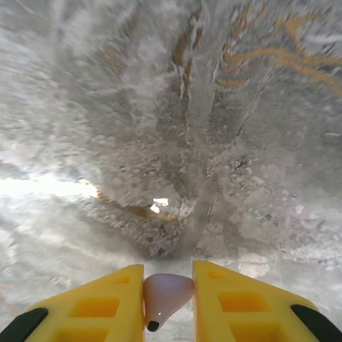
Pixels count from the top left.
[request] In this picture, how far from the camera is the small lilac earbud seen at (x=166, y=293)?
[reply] ~8.6 cm.
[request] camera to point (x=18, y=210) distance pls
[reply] ~9.0 cm.
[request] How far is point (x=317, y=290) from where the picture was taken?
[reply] ~11.0 cm.
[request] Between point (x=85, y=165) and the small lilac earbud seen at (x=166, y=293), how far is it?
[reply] ~4.6 cm.
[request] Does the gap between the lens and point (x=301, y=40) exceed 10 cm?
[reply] No.
